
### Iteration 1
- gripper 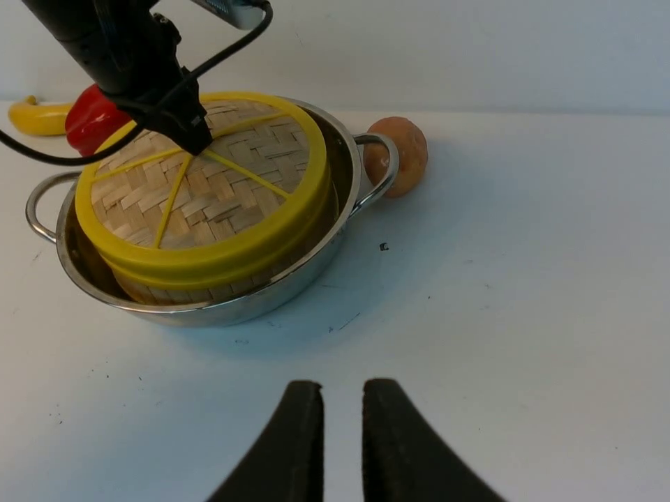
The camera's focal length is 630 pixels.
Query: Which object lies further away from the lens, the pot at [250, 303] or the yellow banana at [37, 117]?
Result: The yellow banana
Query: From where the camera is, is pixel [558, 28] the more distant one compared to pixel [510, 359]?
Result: Yes
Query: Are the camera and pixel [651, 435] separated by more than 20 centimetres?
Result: Yes

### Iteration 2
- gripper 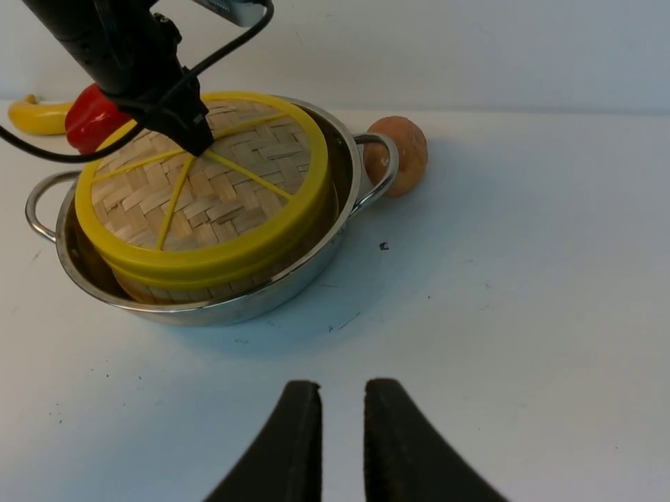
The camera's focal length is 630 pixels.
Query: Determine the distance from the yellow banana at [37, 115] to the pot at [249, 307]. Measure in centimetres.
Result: 45.4 centimetres
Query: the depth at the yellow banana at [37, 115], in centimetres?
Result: 77.6 centimetres
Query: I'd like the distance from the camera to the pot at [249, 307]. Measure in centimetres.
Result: 50.7 centimetres
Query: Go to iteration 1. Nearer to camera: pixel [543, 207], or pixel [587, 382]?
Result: Pixel [587, 382]
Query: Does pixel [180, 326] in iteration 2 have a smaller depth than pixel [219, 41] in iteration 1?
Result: Yes
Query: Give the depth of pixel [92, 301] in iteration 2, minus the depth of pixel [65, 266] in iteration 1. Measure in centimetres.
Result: 7.9 centimetres
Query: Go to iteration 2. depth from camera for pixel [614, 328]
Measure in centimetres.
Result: 48.8 centimetres
